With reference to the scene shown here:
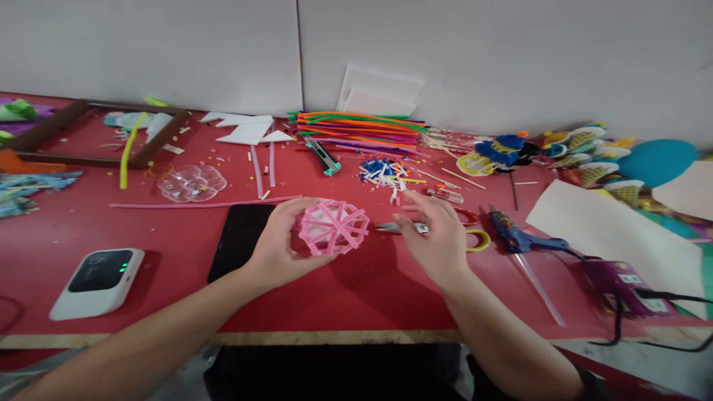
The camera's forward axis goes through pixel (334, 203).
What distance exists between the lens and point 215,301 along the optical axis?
18.6 cm

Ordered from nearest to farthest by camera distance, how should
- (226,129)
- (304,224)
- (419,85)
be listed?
(304,224) → (419,85) → (226,129)

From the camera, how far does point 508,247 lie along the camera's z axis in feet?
1.041

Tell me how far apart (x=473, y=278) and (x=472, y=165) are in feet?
1.225

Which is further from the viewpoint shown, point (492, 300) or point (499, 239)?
point (499, 239)

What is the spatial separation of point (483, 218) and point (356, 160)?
30.5 cm

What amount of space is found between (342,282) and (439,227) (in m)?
0.170

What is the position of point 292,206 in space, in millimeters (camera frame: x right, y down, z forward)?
(-47, 4, 194)

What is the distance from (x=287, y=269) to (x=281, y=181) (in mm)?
229

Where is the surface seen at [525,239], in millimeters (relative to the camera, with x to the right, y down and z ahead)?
(343, 84, 313)

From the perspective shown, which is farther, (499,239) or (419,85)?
(419,85)

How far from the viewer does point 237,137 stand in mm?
393

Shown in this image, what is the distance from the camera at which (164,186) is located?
0.311 m

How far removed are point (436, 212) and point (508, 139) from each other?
317 mm

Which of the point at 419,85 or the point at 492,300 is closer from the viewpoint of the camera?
the point at 492,300

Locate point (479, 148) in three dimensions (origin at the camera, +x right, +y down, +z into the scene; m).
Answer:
(0.309, -0.157, 0.374)

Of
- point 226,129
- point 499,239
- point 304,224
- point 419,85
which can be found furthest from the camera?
point 226,129

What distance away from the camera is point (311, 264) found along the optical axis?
0.626 ft

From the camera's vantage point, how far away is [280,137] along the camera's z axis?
1.334ft

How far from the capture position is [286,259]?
184 mm

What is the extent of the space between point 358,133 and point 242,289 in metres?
0.449

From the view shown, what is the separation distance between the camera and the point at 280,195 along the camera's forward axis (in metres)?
0.328

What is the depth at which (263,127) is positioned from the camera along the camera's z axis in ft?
1.368
